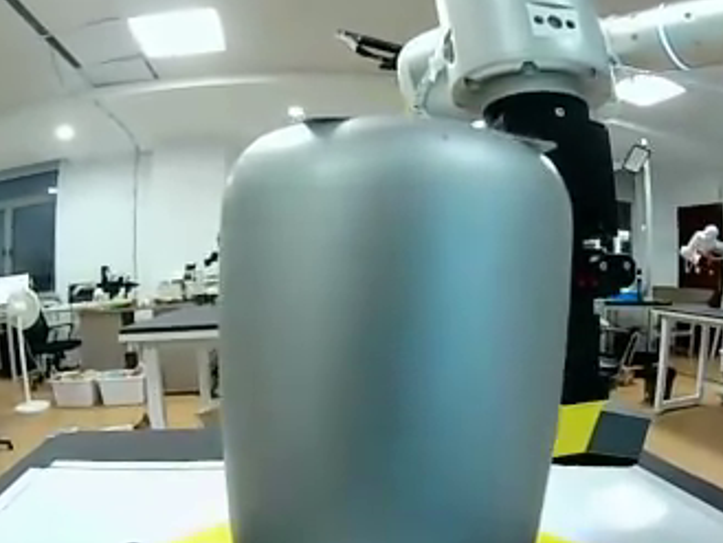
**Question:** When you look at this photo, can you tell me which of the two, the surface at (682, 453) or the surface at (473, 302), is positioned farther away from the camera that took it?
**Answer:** surface at (682, 453)

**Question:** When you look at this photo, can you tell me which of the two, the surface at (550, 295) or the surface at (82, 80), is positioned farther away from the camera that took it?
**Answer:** surface at (82, 80)

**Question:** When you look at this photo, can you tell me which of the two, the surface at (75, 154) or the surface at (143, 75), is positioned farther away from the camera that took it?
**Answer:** surface at (75, 154)

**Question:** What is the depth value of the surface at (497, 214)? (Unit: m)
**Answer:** 0.06

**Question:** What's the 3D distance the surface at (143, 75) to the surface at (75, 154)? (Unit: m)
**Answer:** 2.10

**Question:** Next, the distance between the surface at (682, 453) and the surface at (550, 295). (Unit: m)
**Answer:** 2.73

